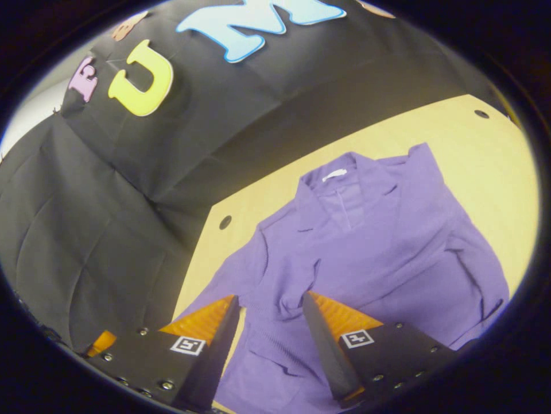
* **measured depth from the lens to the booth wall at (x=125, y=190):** 85.1 cm.
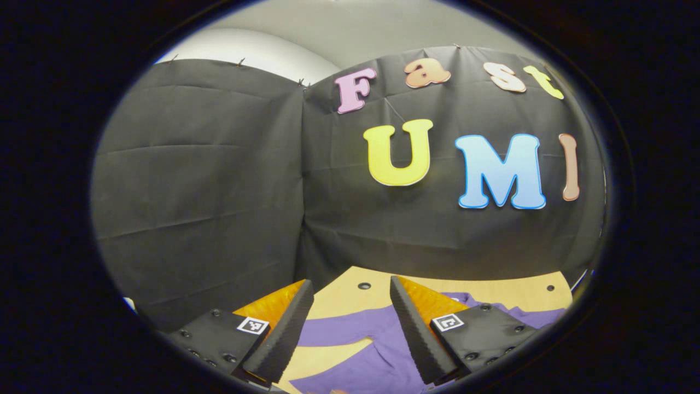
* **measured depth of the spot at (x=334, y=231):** 102.1 cm.
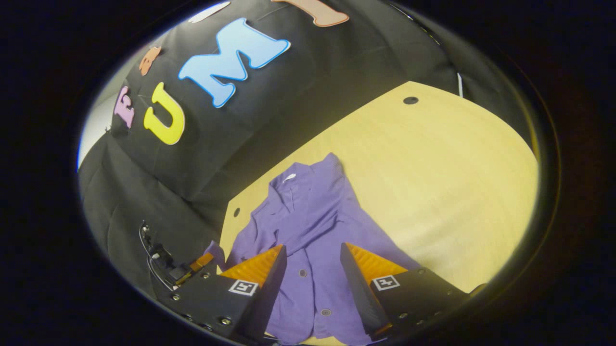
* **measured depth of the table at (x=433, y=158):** 25.1 cm.
